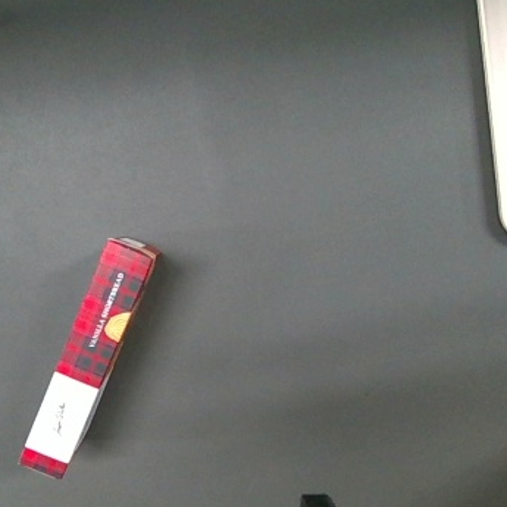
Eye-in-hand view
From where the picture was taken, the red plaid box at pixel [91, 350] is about 48.5 cm away.
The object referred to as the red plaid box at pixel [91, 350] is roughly 22.1 cm long.
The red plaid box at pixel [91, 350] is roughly 4.3 cm across.
